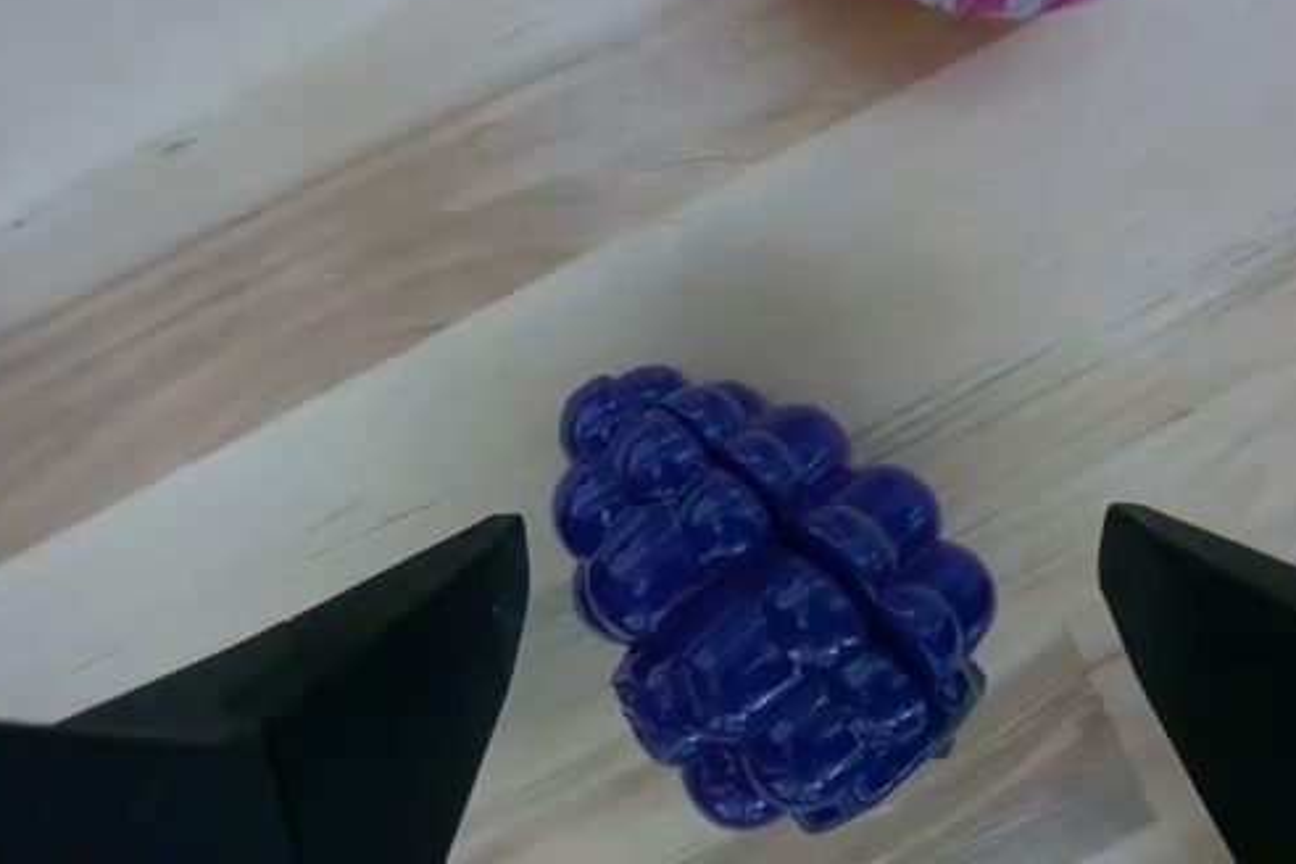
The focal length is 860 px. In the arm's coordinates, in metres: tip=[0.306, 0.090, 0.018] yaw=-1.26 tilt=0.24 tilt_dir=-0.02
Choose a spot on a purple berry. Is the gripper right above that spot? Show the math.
Purple berry: pixel (773, 607)
Where the gripper would land: (811, 548)
Error right in the picture ≈ -0.007 m
Error up in the picture ≈ -0.003 m
Picture right, in the arm's axes = (cos(yaw), sin(yaw)) = (cos(-1.26), sin(-1.26)) = (0.306, -0.952)
Picture up, in the arm's axes = (-sin(yaw), cos(yaw)) = (0.952, 0.306)
Move = error right * picture right + error up * picture up = -0.007 * (0.306, -0.952) + (-0.003) * (0.952, 0.306) = (-0.005, 0.006) m
Target = tip + move = (0.306, 0.090) + (-0.005, 0.006) = (0.301, 0.096) m
Distance to move = sqrt((-0.005)^2 + 0.006^2) = 0.008 m
Lined up (within 0.02 m)? 0.008 < 0.02, so yes
